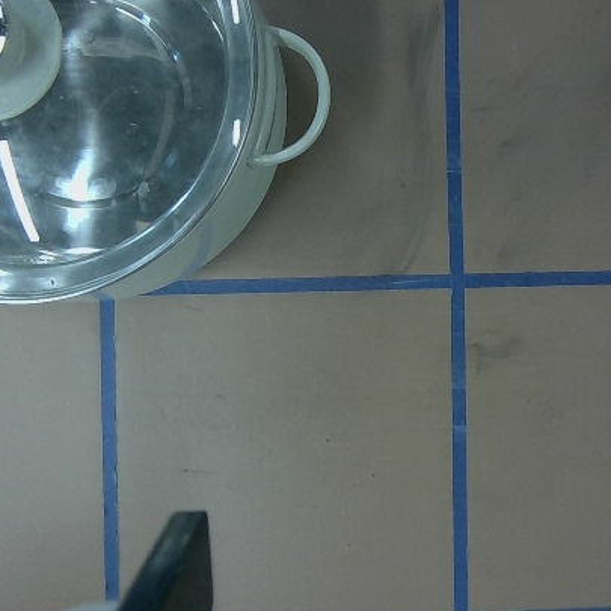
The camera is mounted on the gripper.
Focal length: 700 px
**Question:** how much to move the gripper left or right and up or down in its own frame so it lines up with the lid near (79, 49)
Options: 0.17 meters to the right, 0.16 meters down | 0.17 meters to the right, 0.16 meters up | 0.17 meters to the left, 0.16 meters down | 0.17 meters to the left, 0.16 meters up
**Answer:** 0.17 meters to the left, 0.16 meters up

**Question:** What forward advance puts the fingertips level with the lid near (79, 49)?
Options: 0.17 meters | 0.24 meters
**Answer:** 0.24 meters

